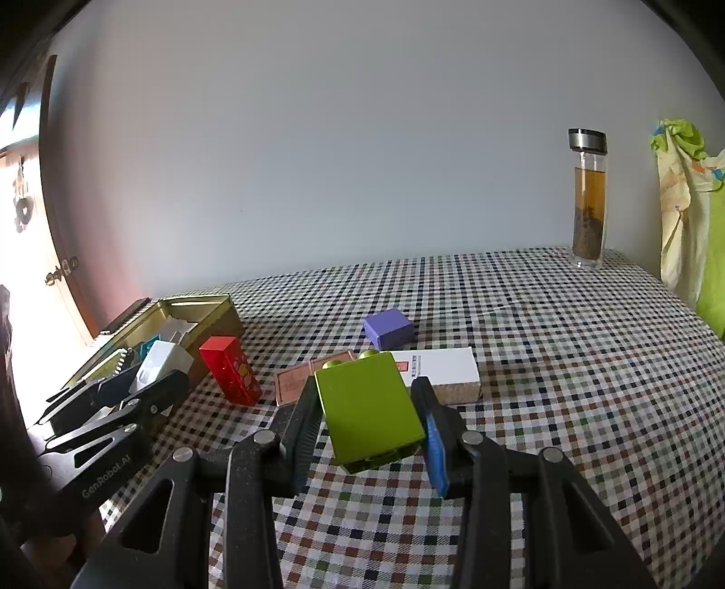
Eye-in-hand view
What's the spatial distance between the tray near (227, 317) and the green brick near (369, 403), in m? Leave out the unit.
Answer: 0.268
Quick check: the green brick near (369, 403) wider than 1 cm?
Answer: yes
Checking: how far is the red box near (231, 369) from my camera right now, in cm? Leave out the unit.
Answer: 19.9
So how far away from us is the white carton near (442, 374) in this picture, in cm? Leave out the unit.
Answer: 18.2
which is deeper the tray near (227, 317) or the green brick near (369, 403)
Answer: tray
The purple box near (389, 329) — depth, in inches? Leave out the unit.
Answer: 10.0
